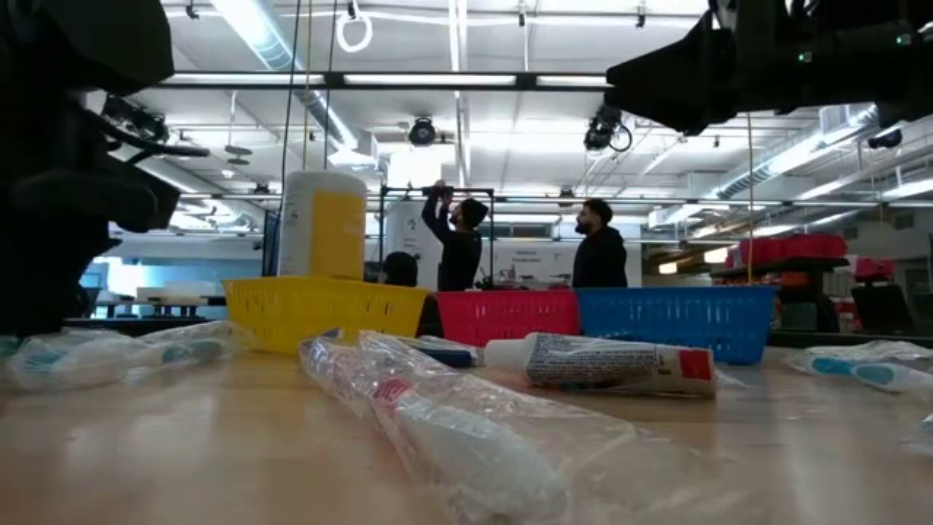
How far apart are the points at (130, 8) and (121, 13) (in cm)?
0.7
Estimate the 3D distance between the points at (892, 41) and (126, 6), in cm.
48.5
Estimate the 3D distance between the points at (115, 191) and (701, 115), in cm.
46.6
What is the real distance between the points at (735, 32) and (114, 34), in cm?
35.8
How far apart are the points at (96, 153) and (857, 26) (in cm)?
52.9
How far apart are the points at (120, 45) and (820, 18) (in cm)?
48.7
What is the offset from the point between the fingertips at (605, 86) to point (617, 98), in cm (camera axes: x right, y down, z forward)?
1.7, 0.2, 2.4
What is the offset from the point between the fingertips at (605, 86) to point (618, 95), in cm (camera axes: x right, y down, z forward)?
1.9, -0.1, 2.3
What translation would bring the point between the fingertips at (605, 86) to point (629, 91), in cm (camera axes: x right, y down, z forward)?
2.7, -0.4, 2.2
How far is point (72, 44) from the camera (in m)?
0.245
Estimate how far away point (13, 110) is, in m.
0.276
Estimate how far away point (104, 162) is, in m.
0.312
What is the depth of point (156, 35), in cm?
27.5
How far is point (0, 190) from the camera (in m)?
0.242
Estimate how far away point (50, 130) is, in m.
0.287
